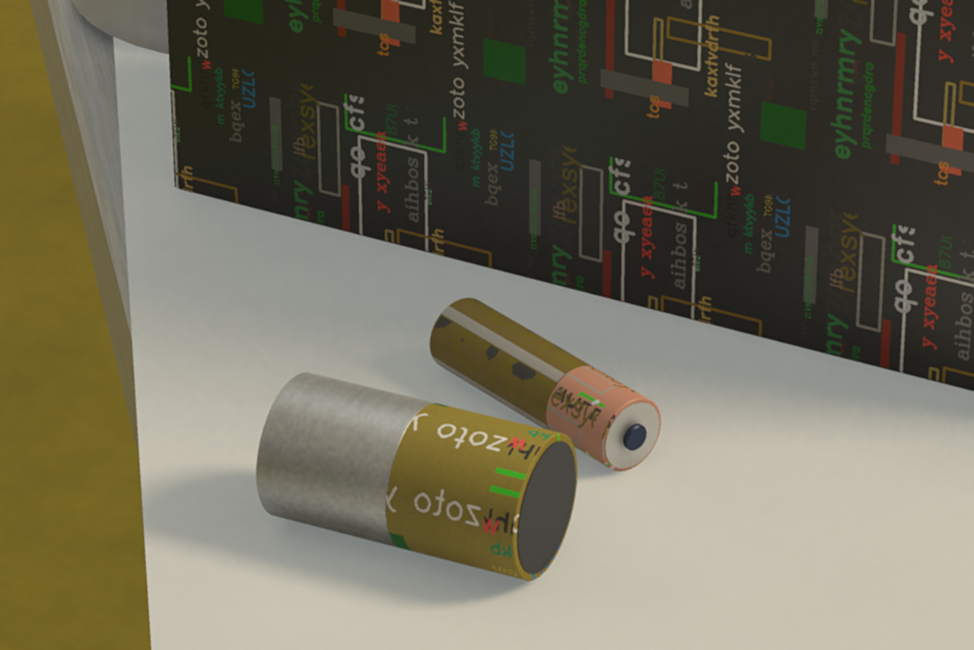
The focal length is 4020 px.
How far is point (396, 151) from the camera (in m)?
0.79
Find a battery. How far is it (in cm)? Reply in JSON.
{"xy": [417, 475], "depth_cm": 68.4}
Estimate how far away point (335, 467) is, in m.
0.69
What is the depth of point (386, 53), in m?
0.78
